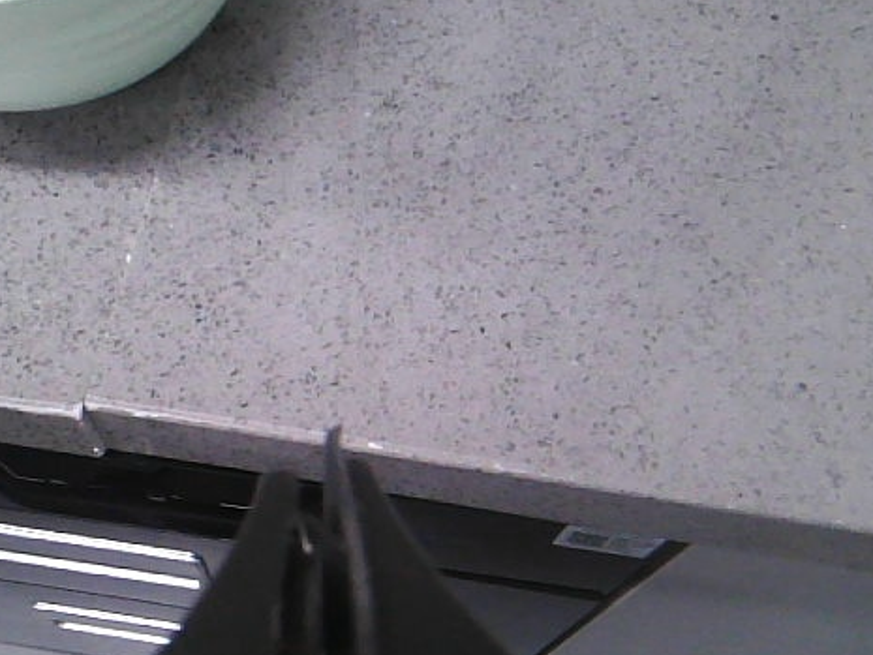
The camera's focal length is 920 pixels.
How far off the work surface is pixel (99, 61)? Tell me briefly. It's 0.058 metres up.
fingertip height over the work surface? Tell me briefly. The tips are 0.161 metres up.
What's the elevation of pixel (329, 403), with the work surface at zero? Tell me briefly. It's 0.000 metres up.
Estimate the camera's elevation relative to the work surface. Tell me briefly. It's 0.277 metres up.
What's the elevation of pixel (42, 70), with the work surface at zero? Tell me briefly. It's 0.060 metres up.
